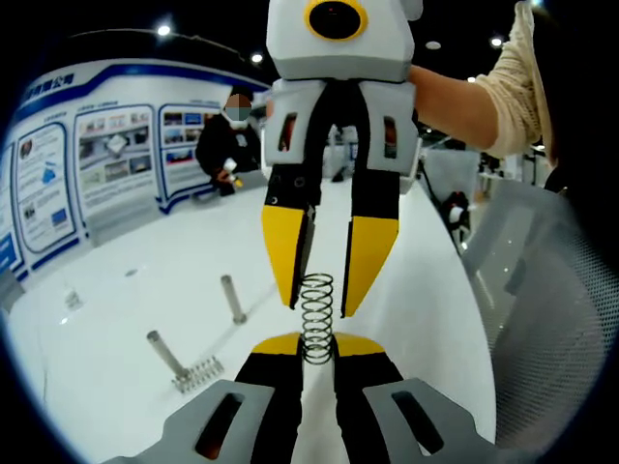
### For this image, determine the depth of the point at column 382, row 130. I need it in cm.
The point at column 382, row 130 sits 8.7cm from the camera.

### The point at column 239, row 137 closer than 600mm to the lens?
No

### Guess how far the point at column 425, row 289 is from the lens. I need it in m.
The point at column 425, row 289 appears at a camera distance of 0.229m.

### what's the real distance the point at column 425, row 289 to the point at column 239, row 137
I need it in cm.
Taking depth into account, the point at column 425, row 289 and the point at column 239, row 137 are 162.4cm apart.

